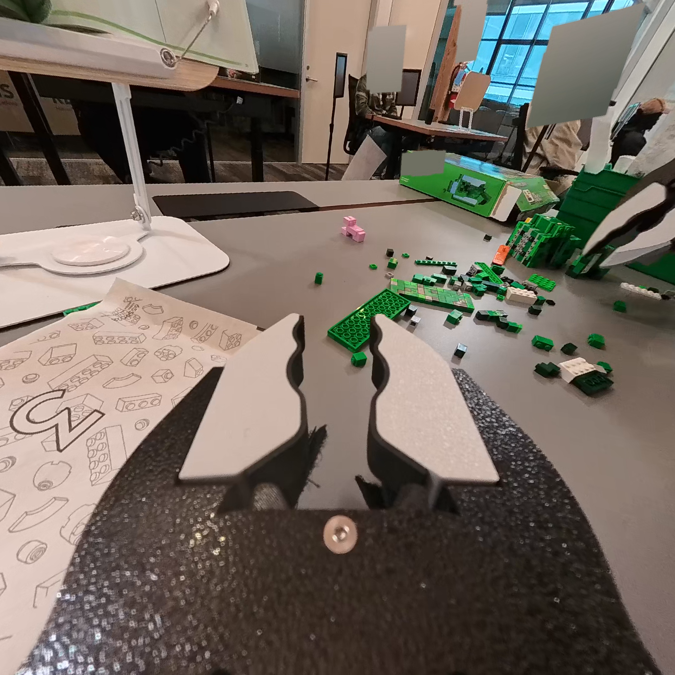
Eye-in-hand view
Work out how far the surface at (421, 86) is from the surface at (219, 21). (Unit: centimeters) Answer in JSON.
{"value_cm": 559.5}

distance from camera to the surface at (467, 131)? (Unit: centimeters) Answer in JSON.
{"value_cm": 253.4}

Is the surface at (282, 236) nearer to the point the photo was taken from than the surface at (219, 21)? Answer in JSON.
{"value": false}

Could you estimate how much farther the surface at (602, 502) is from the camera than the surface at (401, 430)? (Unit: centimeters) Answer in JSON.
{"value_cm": 10.4}

